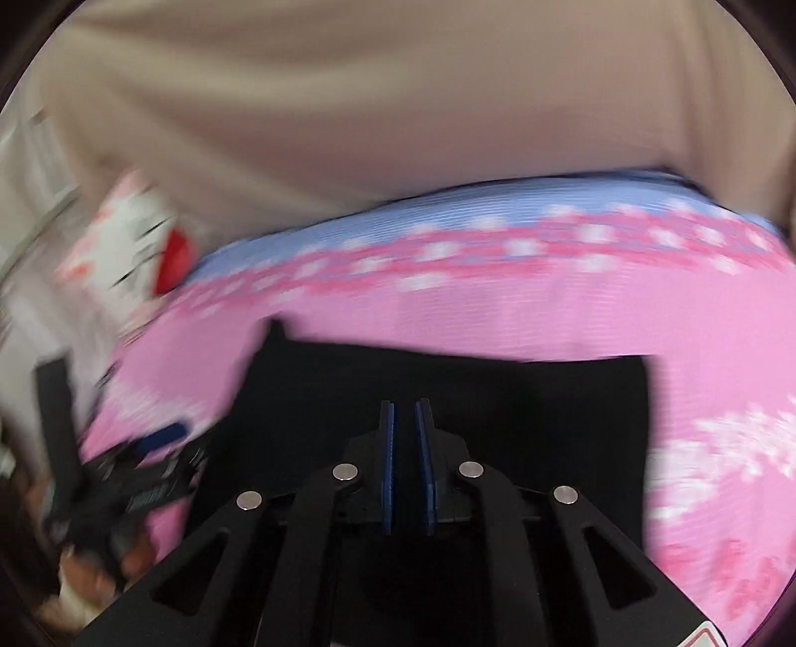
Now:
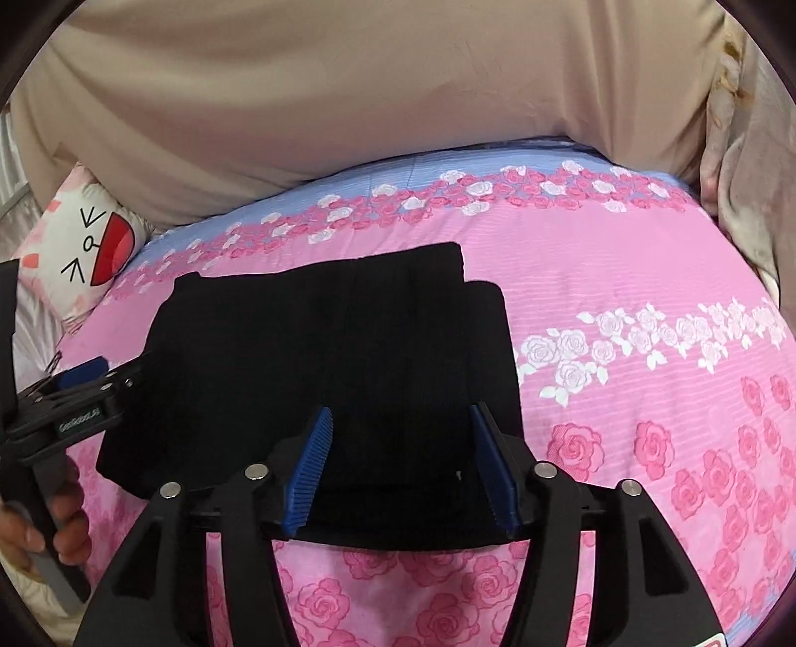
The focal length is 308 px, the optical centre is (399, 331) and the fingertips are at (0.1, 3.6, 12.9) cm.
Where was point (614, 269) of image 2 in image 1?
[734, 349]
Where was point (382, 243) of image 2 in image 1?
[496, 301]
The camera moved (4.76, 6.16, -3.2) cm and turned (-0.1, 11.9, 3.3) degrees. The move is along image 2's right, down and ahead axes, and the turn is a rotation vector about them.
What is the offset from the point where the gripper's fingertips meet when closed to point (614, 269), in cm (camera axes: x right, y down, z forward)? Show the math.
In image 1: (734, 349)
Lens distortion: too large to triangulate
Estimated depth ≈ 23.3 cm
Right of the camera ≈ 20.0 cm
Down from the camera ≈ -5.7 cm
From the fingertips = (right, down, depth) - fingertips = (20.0, -5.7, 23.3) - (0.1, 3.6, 12.9) = (19.9, -9.3, 10.4) cm
If I closed now, would that point be between the fingertips? no
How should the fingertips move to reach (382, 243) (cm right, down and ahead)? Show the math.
In image 1: (496, 301)
Lens distortion: small
Corrected for the turn = (496, 301) rotated by (0.1, -11.9, -3.3) degrees = (427, 298)
Parallax in y = 298 - 243 = 55 px
Pixels from centre = 298 - 331 = -33 px
Depth = (focal length * move down - pixels from centre * move ahead) / parallax = (308 * 6.16 - (-33) * (-3.2)) / 55 = (1897.28 - 105.6) / 55 = 1791.68 / 55 = 32.6 cm
Right of the camera ≈ -1.8 cm
Down from the camera ≈ -9.5 cm
From the fingertips = (right, down, depth) - fingertips = (-1.8, -9.5, 32.6) - (0.1, 3.6, 12.9) = (-1.9, -13.1, 19.7) cm
If I closed now, would that point be between the fingertips? no
